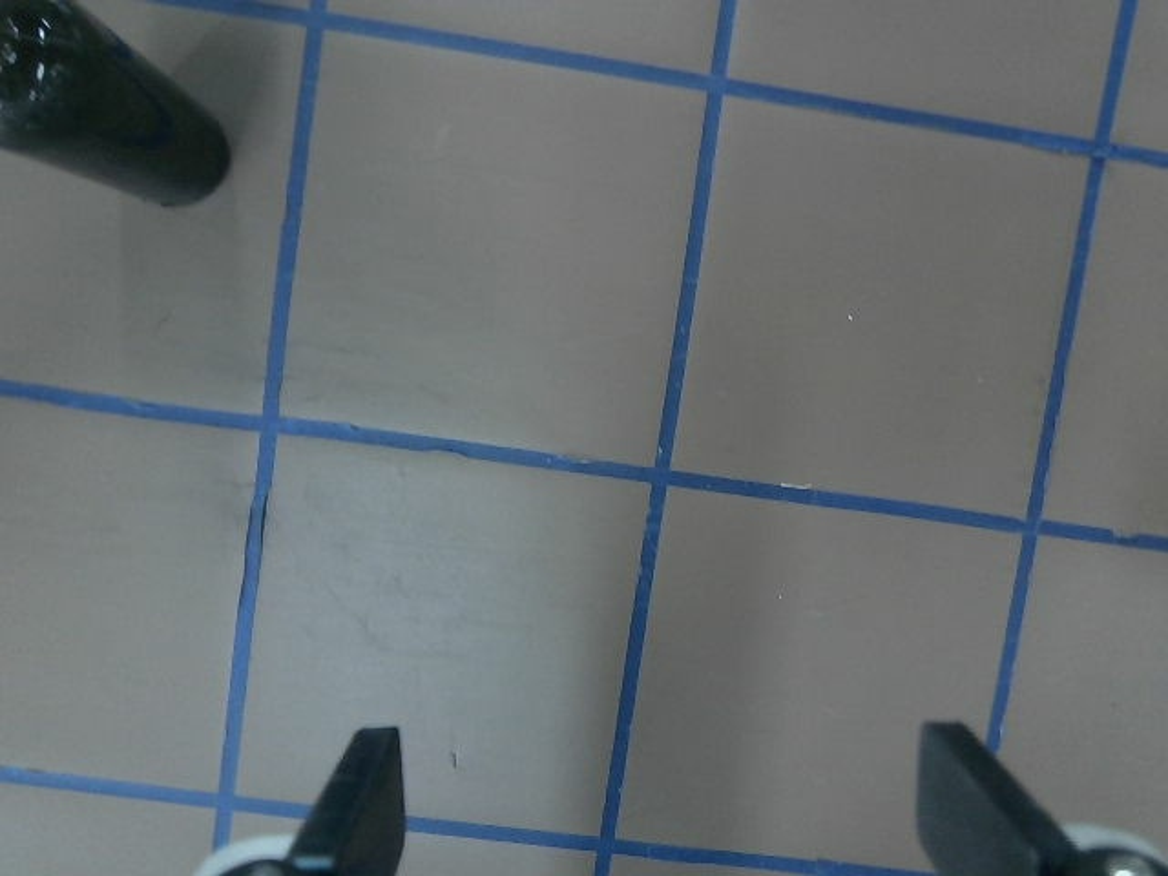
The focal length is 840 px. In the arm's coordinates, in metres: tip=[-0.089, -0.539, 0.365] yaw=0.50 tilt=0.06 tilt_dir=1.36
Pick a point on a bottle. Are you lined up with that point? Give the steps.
Bottle: pixel (86, 108)
Spot straight below the gripper: (584, 500)
Gap right in the image ≈ -0.217 m
Gap up in the image ≈ 0.190 m
Image right, in the arm's axes = (cos(yaw), sin(yaw)) = (cos(0.50), sin(0.50)) = (0.878, 0.479)
Image up, in the arm's axes = (-sin(yaw), cos(yaw)) = (-0.479, 0.878)
Move = gap right · image right + gap up · image up = -0.217 · (0.878, 0.479) + 0.190 · (-0.479, 0.878) = (-0.282, 0.063) m
Goal = tip + move = (-0.089, -0.539) + (-0.282, 0.063) = (-0.371, -0.476) m
Length of the move = √((-0.282)² + 0.063²) = 0.289 m
Lined up (within 0.02 m)? 0.289 ≥ 0.02, so no
